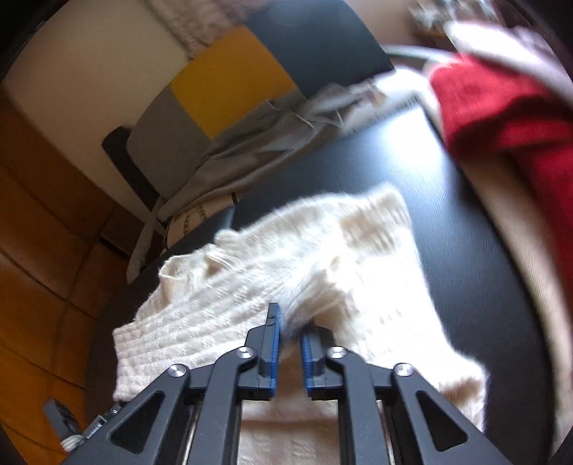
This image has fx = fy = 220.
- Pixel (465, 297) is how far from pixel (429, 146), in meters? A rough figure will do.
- roughly 0.17 meters
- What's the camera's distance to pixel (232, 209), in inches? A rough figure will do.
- roughly 14 inches
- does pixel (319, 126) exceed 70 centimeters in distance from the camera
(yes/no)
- no
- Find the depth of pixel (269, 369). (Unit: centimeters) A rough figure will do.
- roughly 8 centimeters
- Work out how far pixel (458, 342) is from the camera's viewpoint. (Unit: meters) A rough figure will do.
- roughly 0.10 meters
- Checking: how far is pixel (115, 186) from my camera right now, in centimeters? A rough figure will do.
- roughly 101 centimeters
